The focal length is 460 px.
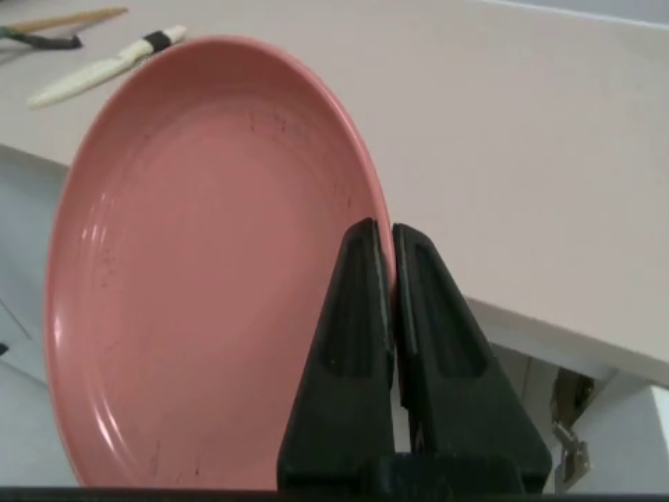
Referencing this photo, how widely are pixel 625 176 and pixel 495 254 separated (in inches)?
6.24

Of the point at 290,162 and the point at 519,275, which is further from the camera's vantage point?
the point at 519,275

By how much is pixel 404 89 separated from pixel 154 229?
35.8 centimetres

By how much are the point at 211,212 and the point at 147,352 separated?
69 millimetres

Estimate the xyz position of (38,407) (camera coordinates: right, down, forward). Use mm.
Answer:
(-681, 361, 1072)

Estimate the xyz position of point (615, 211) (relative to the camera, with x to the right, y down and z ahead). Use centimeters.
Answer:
(20.8, -2.9, 32.8)

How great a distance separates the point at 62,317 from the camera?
0.713 ft

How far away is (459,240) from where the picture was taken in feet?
1.009

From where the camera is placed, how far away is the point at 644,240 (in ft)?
0.995

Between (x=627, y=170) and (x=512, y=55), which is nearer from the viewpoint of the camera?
(x=627, y=170)

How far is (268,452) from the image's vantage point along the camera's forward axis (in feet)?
0.521

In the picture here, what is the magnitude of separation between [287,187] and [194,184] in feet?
0.164

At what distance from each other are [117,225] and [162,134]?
0.049m

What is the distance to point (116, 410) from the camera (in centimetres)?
20.4

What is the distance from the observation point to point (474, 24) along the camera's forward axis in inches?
24.54

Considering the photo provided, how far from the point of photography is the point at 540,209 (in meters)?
0.331

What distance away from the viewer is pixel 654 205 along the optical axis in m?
0.331

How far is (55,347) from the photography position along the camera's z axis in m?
0.212

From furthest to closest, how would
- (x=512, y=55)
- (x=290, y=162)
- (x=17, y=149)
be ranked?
1. (x=512, y=55)
2. (x=17, y=149)
3. (x=290, y=162)

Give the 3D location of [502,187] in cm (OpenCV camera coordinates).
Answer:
(13.2, -5.0, 35.3)

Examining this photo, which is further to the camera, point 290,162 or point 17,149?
point 17,149

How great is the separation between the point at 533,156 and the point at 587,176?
0.046 metres

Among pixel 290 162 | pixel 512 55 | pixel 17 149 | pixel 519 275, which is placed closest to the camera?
pixel 290 162
